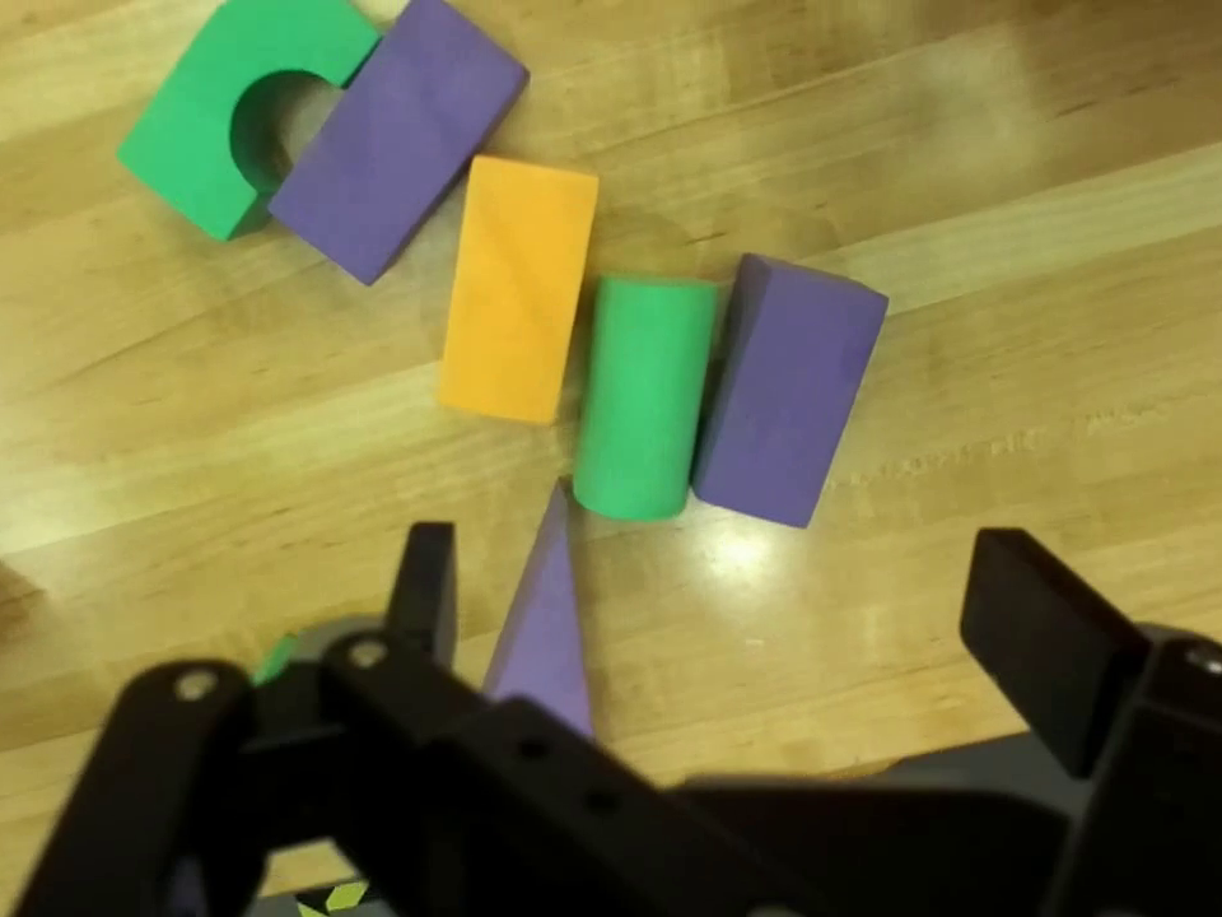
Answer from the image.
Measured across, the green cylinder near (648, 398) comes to 3.6 cm.
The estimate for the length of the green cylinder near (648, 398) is 7.5 cm.
